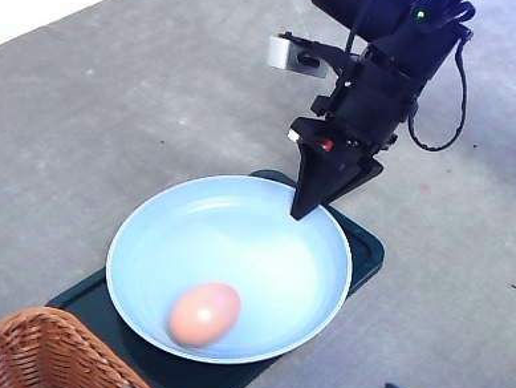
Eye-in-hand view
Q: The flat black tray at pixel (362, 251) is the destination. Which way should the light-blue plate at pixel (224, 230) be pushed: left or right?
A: right
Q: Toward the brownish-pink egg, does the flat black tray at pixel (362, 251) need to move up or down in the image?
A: down
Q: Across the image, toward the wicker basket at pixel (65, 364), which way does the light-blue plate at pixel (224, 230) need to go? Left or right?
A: left
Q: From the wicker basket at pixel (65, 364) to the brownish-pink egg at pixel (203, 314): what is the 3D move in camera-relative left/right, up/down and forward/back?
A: right 9.3 cm / up 3.2 cm / forward 3.1 cm
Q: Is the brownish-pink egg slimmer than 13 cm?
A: yes
